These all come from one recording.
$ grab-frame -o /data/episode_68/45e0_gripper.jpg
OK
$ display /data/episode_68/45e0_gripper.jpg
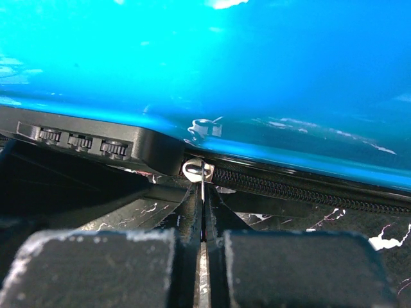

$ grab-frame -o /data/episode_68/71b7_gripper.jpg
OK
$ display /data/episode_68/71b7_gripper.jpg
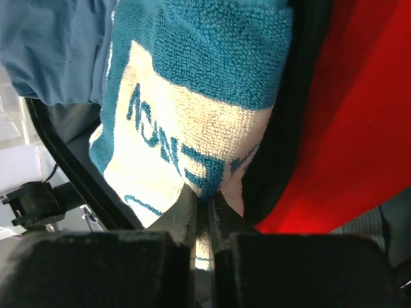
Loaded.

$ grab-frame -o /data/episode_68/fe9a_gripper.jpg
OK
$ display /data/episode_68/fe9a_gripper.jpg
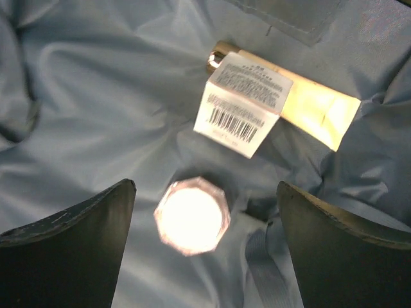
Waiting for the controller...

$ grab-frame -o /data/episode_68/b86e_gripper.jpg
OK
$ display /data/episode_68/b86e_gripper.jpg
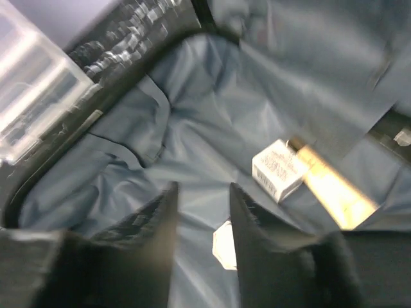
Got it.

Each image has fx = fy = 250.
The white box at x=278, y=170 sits thirty-one centimetres from the camera.
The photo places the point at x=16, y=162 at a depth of fifty-one centimetres.
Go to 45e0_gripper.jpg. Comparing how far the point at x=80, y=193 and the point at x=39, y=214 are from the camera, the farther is the point at x=80, y=193.
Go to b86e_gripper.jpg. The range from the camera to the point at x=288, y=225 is eight centimetres.
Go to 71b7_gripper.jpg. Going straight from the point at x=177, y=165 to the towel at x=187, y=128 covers two centimetres.
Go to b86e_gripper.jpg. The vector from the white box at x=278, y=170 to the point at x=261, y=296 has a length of twenty-five centimetres.
